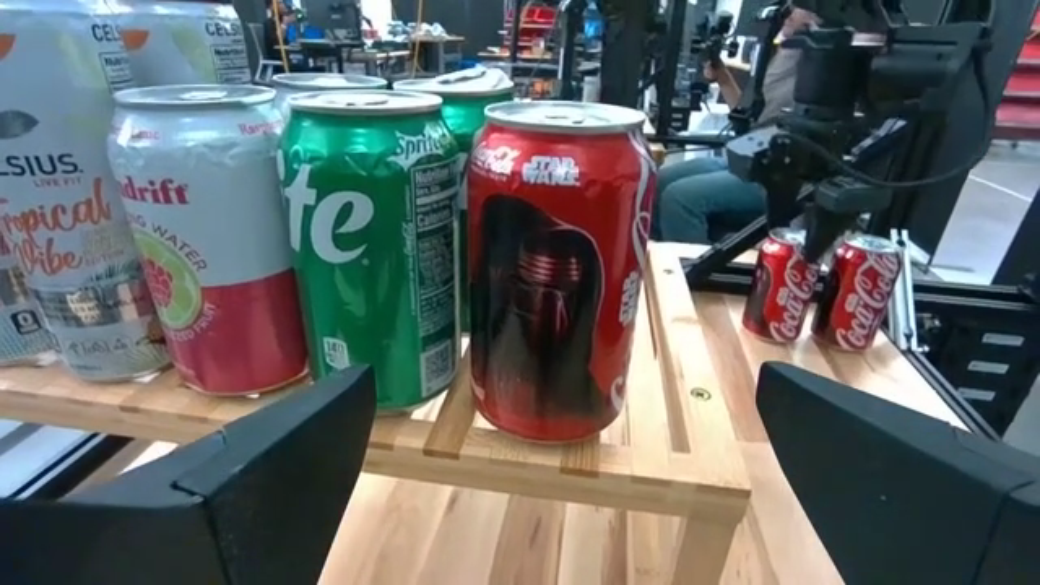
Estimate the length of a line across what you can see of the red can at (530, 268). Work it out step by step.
Physical span ≈ 5.9 cm
Edge pixels: (467, 262), (640, 280)
Span in pixels = √((640 - 467)² + (280 - 262)²) = 174 px
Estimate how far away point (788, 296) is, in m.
0.581
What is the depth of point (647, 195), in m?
0.168
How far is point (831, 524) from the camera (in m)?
0.086
